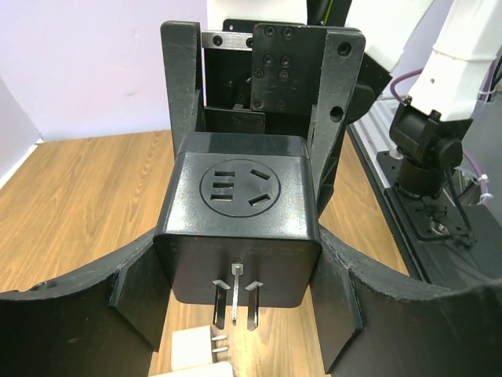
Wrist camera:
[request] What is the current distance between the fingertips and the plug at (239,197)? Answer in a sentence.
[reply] The Euclidean distance from the gripper fingertips to the plug at (239,197) is 1.4 in.
